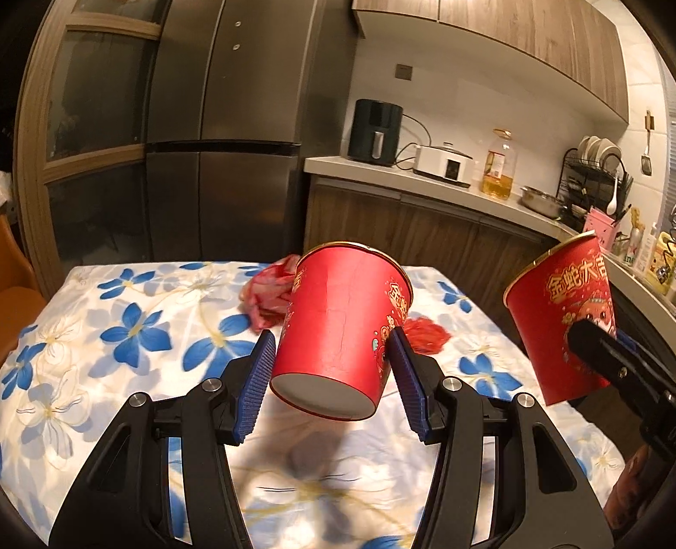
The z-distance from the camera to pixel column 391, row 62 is 1.035 m.
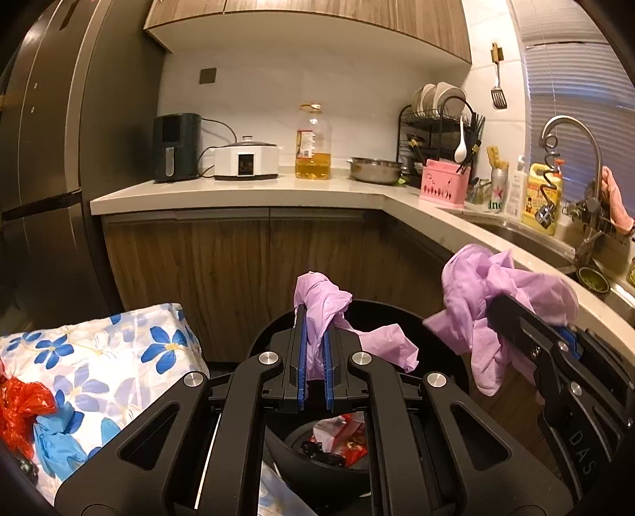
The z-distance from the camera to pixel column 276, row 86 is 0.996 m.
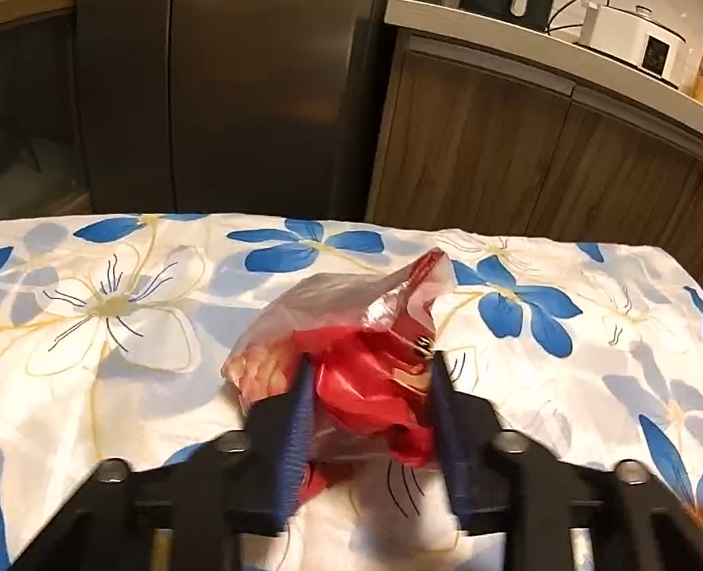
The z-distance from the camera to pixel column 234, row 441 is 0.081 m.
